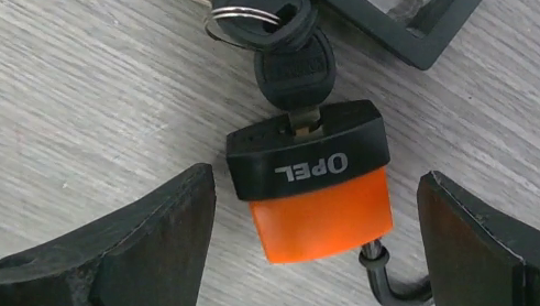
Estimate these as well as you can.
nearest pick (the spot at pixel (56, 37), the spot at pixel (215, 297)):
spot at pixel (56, 37)
nearest pick (the spot at pixel (370, 122), the spot at pixel (75, 222)):
spot at pixel (370, 122)
nearest pick (the spot at pixel (245, 45), the spot at pixel (474, 47)):
spot at pixel (245, 45)
the spot at pixel (42, 62) distance from lens (metres):
0.147
d(the spot at pixel (56, 37), the spot at pixel (370, 122)) (metres):
0.094
